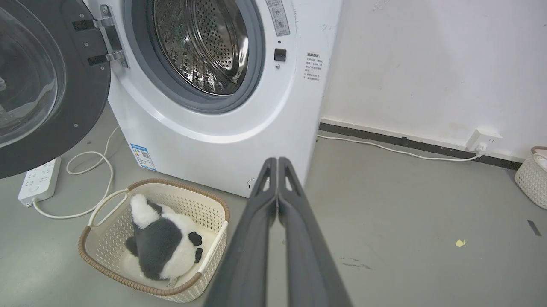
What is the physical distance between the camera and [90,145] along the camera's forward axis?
90.5cm

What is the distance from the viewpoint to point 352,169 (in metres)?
0.872

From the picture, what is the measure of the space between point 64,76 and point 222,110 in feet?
1.113

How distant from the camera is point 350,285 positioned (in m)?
0.551

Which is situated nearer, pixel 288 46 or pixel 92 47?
pixel 288 46

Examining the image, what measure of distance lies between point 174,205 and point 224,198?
16.0 cm

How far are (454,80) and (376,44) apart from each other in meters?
0.320

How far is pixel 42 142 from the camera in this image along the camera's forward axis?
46.0cm

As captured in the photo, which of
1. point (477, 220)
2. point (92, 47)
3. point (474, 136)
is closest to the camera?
point (92, 47)

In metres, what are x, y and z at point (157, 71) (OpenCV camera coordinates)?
(-0.300, -0.242, 0.531)

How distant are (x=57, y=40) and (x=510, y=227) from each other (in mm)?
1356

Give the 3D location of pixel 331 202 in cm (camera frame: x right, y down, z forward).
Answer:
(19.6, 12.5, 74.7)

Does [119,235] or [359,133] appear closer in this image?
[119,235]

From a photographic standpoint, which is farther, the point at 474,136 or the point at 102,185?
the point at 474,136

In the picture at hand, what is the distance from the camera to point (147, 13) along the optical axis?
1.587ft

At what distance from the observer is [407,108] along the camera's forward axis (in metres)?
0.873

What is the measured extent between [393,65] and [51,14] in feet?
3.185

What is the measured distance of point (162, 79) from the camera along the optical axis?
1.760 ft

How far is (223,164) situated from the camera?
62.3cm

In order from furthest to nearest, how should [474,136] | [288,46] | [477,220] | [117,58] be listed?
[474,136] → [477,220] → [117,58] → [288,46]

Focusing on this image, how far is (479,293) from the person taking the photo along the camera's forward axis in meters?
0.542

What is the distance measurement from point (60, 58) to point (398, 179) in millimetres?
1061

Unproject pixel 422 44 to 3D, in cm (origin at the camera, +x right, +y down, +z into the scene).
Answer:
(51.0, -42.8, 72.9)
